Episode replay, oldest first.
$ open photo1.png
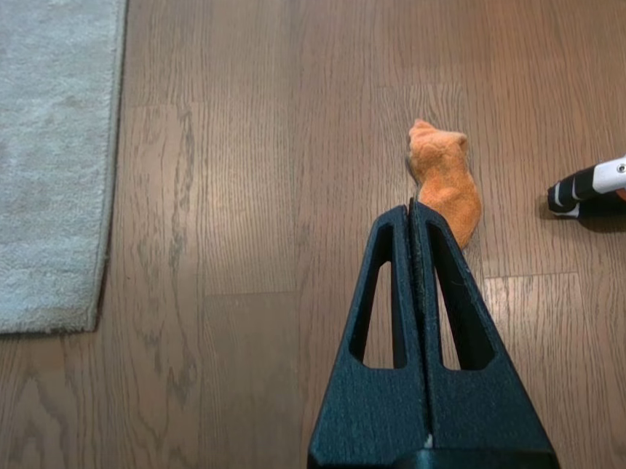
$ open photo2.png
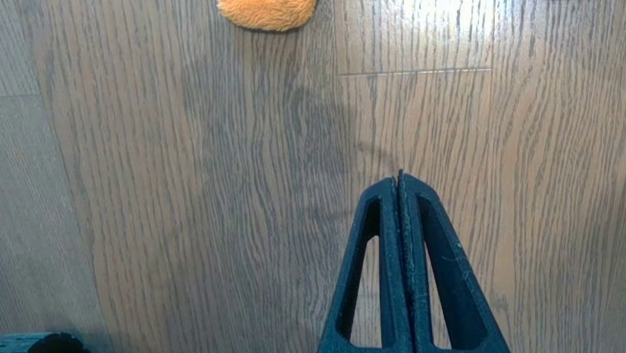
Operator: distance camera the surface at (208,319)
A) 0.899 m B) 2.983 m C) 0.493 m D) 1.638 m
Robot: C) 0.493 m
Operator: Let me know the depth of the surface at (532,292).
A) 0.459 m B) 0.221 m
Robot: A) 0.459 m
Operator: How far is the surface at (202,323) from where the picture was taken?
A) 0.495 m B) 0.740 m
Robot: A) 0.495 m
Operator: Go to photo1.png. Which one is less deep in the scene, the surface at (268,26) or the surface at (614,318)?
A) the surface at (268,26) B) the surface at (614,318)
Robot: B) the surface at (614,318)
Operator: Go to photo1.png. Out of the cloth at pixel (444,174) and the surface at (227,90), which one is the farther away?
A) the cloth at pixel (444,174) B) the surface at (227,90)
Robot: B) the surface at (227,90)
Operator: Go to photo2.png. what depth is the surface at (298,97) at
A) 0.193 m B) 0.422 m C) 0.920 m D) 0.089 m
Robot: B) 0.422 m
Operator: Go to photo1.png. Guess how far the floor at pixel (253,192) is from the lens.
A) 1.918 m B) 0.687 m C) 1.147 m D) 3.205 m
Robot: B) 0.687 m
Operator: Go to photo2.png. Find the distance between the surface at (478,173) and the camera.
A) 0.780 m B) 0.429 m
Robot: B) 0.429 m
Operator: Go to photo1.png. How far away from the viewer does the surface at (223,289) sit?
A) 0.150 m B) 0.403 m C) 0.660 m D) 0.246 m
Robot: C) 0.660 m
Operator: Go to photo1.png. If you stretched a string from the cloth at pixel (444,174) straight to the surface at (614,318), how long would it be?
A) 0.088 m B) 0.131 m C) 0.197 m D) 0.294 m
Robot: D) 0.294 m
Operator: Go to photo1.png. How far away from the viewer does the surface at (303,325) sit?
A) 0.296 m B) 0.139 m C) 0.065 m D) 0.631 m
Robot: D) 0.631 m
